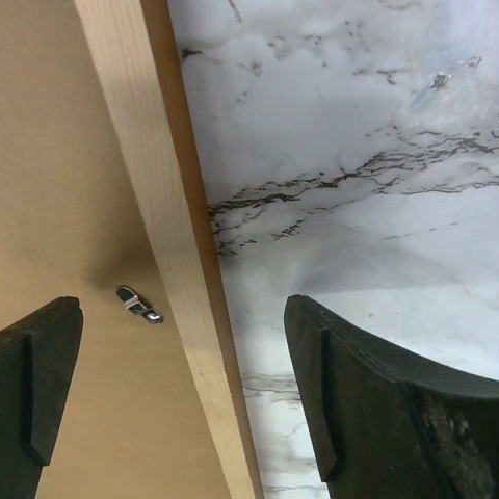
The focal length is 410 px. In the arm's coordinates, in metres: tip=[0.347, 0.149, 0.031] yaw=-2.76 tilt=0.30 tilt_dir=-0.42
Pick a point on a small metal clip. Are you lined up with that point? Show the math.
Small metal clip: at (126, 293)
Where the gripper would land: (182, 305)
Offset right in the picture ~ -0.026 m
Offset up in the picture ~ -0.006 m (as if seen from straight overhead; perspective puts the point's pixel above the landing spot)
Picture right, in the arm's axes = (cos(yaw), sin(yaw)) = (cos(-2.76), sin(-2.76)) = (-0.928, -0.372)
Picture up, in the arm's axes = (-sin(yaw), cos(yaw)) = (0.372, -0.928)
Move = offset right * picture right + offset up * picture up = -0.026 * (-0.928, -0.372) + (-0.006) * (0.372, -0.928) = (0.022, 0.015) m
Goal = tip + move = (0.347, 0.149) + (0.022, 0.015) = (0.369, 0.164) m
Length of the move = sqrt(0.022**2 + 0.015**2) = 0.027 m
Lined up (within 0.02 m)? 0.027 >= 0.02, so no
